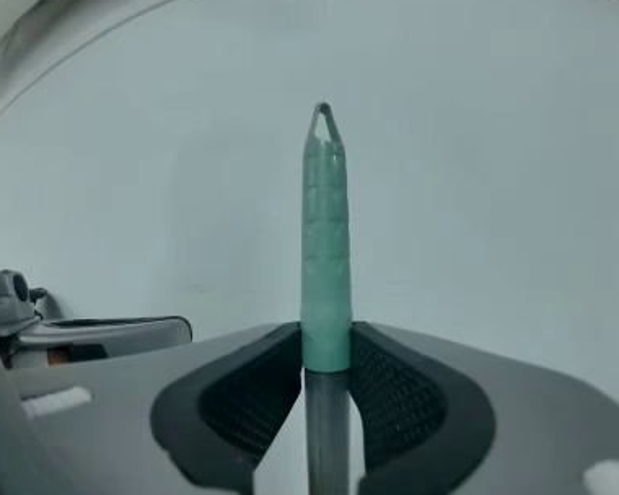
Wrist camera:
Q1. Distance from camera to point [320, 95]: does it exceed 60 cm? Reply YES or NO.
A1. NO

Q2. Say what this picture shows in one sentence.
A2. A gripper with black, textured finger pads holds an upright tool-like object with a green handle and a grey shaft in front of a pale background.

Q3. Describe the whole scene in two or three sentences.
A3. Two dark gripper fingers hold a slim object upright in the middle of the view, with a ridged green handle that ends in a loop at the top and a grey shaft below. Behind it is a plain, pale surface. At the left edge there is a grey, rounded object with a dark outline, partly out of view.

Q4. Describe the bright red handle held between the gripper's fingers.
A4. The handle is green, not red.

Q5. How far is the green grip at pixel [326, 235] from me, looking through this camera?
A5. Depth: 10.6 cm.

